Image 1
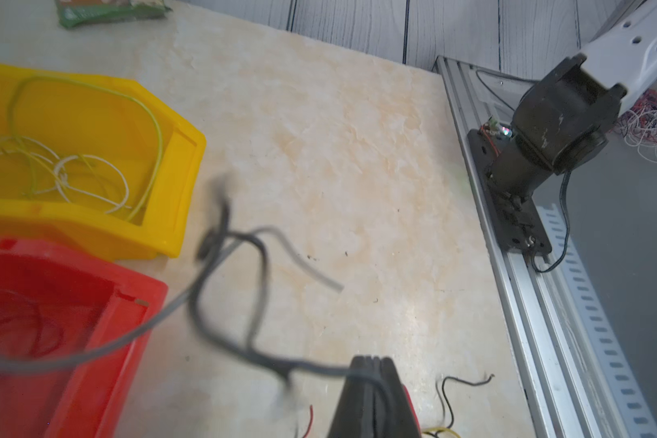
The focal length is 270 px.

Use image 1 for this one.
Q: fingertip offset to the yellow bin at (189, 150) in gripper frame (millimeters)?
Left by 149 mm / up by 26 mm / forward by 166 mm.

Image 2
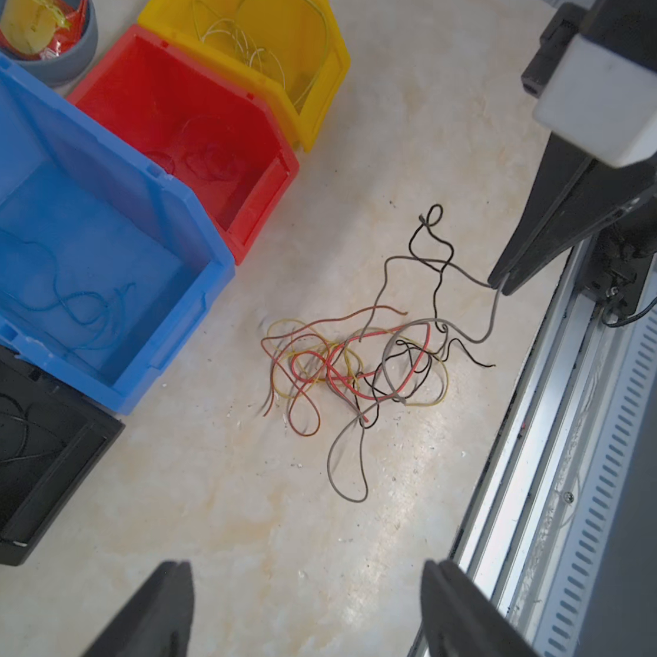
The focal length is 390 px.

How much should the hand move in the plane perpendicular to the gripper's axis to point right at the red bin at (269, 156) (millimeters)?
Left by 25 mm / up by 69 mm.

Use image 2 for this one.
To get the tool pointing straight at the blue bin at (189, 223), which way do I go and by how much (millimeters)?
Left by 81 mm / up by 30 mm.

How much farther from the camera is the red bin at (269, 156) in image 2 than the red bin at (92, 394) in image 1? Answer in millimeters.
245 mm.

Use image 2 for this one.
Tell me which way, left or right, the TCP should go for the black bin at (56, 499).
Left.

